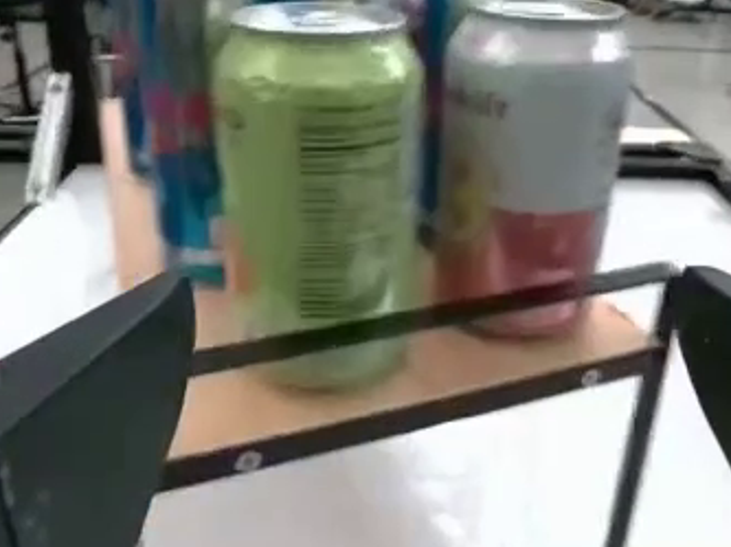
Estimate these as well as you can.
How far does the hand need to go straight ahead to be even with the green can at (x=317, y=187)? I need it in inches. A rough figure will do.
4in.
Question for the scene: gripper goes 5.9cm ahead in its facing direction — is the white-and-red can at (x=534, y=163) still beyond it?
Yep.
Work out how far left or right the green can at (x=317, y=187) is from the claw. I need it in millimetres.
Left by 26mm.
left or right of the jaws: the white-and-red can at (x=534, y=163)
Right.
